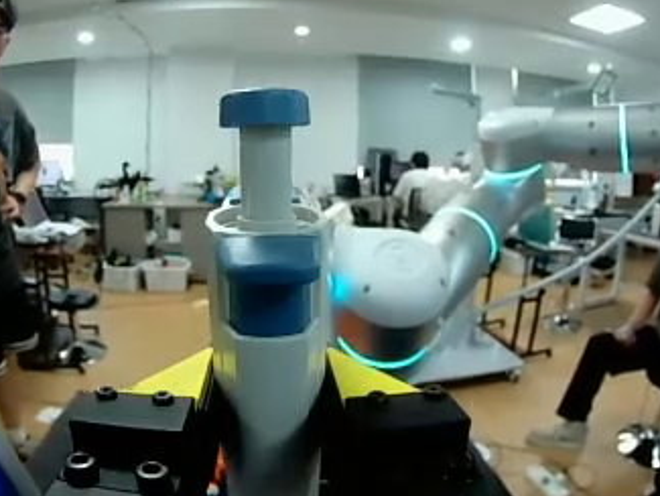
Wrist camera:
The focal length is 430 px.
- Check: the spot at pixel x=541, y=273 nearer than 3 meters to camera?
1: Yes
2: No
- 2
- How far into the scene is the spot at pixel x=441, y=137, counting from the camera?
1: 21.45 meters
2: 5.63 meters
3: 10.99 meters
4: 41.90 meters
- 2
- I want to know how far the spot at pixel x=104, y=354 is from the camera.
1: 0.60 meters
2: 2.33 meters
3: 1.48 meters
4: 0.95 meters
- 2
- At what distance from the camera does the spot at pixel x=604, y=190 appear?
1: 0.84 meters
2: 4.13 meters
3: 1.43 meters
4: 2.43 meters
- 2
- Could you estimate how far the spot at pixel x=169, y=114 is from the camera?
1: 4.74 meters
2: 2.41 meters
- 1
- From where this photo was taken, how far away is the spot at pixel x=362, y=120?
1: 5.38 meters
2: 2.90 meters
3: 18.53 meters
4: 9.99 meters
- 1
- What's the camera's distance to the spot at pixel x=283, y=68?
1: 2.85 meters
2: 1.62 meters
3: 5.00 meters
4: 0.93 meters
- 3
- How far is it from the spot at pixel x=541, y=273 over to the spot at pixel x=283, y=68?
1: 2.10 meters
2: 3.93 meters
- 2
